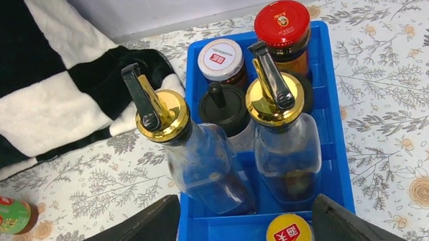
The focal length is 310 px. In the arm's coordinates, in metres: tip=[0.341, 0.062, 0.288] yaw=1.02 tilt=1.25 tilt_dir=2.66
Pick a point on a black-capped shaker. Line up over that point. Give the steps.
Black-capped shaker: pixel (223, 108)
Spot straight below the gripper: (270, 228)
Gap right in the picture ≈ -0.060 m
Gap up in the picture ≈ 0.153 m
Picture right, in the arm's axes = (cos(yaw), sin(yaw)) = (cos(1.02), sin(1.02)) = (0.523, 0.852)
Picture up, in the arm's axes = (-sin(yaw), cos(yaw)) = (-0.852, 0.523)
Move = gap right · picture right + gap up · picture up = -0.060 · (0.523, 0.852) + 0.153 · (-0.852, 0.523) = (-0.162, 0.029) m
New position = tip + move = (0.341, 0.062) + (-0.162, 0.029) = (0.179, 0.091) m
Length of the move = √((-0.162)² + 0.029²) = 0.165 m
Lined up before moving (within 0.02 m)? 0.165 ≥ 0.02, so no
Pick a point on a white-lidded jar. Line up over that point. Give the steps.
White-lidded jar: pixel (219, 59)
Spot straight below the gripper: (270, 228)
Gap right in the picture ≈ -0.072 m
Gap up in the picture ≈ 0.237 m
Picture right, in the arm's axes = (cos(yaw), sin(yaw)) = (cos(1.02), sin(1.02)) = (0.523, 0.852)
Picture up, in the arm's axes = (-sin(yaw), cos(yaw)) = (-0.852, 0.523)
Move = gap right · picture right + gap up · picture up = -0.072 · (0.523, 0.852) + 0.237 · (-0.852, 0.523) = (-0.240, 0.063) m
New position = tip + move = (0.341, 0.062) + (-0.240, 0.063) = (0.101, 0.125) m
Length of the move = √((-0.240)² + 0.063²) = 0.248 m
Lined up before moving (within 0.02 m)? 0.248 ≥ 0.02, so no
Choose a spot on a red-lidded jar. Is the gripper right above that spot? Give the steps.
Red-lidded jar: pixel (282, 22)
Spot straight below the gripper: (270, 228)
Gap right in the picture ≈ 0.014 m
Gap up in the picture ≈ 0.246 m
Picture right, in the arm's axes = (cos(yaw), sin(yaw)) = (cos(1.02), sin(1.02)) = (0.523, 0.852)
Picture up, in the arm's axes = (-sin(yaw), cos(yaw)) = (-0.852, 0.523)
Move = gap right · picture right + gap up · picture up = 0.014 · (0.523, 0.852) + 0.246 · (-0.852, 0.523) = (-0.202, 0.141) m
New position = tip + move = (0.341, 0.062) + (-0.202, 0.141) = (0.139, 0.203) m
Length of the move = √((-0.202)² + 0.141²) = 0.246 m
Lined up (within 0.02 m)? 0.246 ≥ 0.02, so no
